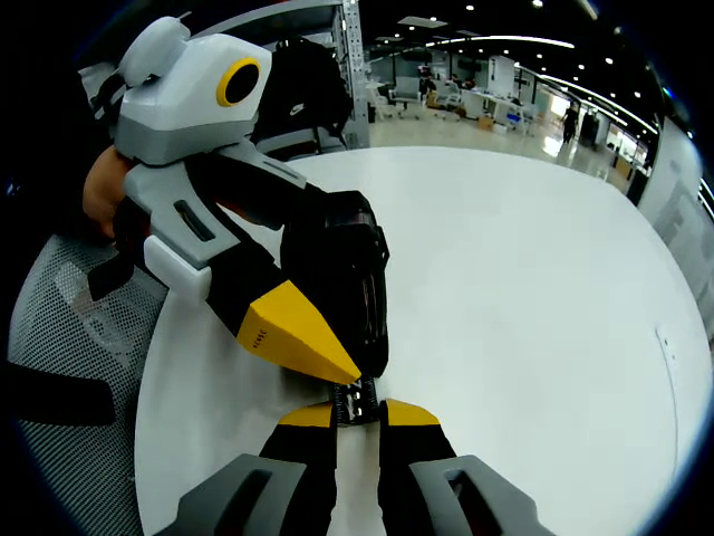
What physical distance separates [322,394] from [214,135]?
0.525 feet

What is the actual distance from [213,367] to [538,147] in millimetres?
4617

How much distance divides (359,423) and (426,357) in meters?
0.062

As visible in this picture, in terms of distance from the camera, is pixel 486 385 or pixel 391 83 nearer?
pixel 486 385

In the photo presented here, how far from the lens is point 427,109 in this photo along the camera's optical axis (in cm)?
341.6

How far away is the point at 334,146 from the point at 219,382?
3.355 ft

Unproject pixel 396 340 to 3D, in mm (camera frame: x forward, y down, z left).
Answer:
(153, 36, -24)

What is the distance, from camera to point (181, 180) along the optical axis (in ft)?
0.245

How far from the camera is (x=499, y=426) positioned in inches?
4.27

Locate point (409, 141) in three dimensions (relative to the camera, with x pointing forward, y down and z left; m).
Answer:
(2.470, -1.767, -0.618)

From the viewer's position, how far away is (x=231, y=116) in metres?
0.081

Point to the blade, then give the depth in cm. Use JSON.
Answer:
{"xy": [357, 400], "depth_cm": 10.9}

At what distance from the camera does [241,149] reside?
0.121 m

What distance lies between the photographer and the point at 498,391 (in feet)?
0.401

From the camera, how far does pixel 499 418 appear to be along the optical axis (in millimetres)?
111

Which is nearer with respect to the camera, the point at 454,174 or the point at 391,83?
the point at 454,174

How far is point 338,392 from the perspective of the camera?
0.111 m

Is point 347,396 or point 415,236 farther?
point 415,236
